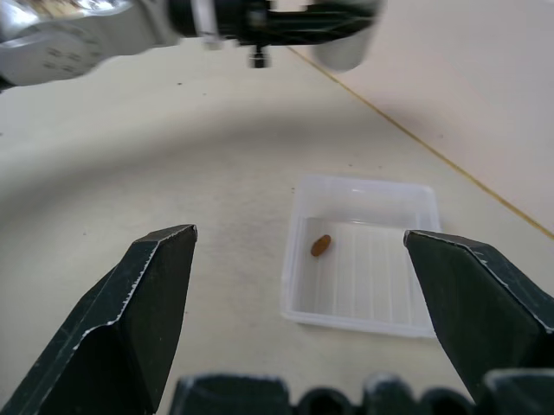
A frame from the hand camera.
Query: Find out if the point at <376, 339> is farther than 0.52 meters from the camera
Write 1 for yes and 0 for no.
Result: 0
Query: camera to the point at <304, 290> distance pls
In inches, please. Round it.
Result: approximately 10 inches
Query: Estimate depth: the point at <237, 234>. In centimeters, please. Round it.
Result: approximately 28 centimeters
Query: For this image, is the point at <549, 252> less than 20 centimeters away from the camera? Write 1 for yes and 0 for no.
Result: 0
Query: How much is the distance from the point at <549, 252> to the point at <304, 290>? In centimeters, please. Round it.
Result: approximately 19 centimeters
